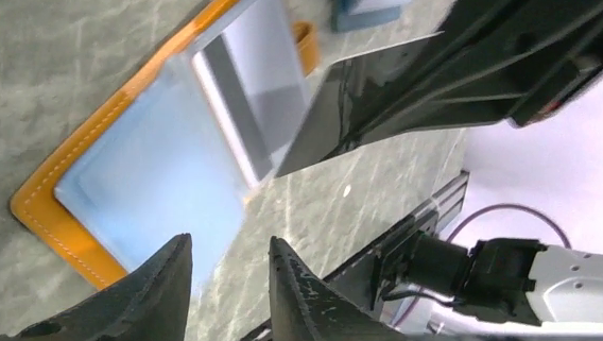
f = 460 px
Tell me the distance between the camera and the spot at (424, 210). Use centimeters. 61.9
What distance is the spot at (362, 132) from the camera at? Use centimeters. 23.2
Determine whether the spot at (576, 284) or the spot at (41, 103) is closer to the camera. spot at (41, 103)
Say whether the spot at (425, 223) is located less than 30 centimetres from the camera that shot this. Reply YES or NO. NO
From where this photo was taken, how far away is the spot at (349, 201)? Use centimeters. 39.0
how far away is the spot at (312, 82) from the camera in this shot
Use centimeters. 28.9
